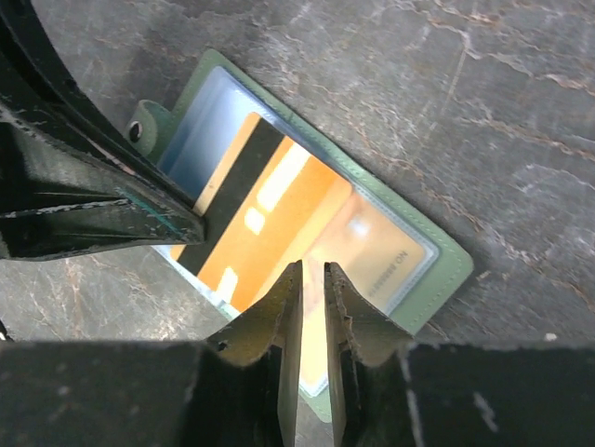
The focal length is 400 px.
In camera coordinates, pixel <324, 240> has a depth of 6.8 inches.
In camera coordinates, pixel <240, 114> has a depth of 7.3 inches.
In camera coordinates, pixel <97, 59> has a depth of 9.2 inches.
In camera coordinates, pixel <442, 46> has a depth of 6.1 inches.
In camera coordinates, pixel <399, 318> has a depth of 6.7 inches.
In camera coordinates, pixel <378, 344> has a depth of 3.0 inches.
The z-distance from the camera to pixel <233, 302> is 7.8 inches.
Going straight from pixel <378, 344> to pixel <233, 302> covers 5.2 inches.
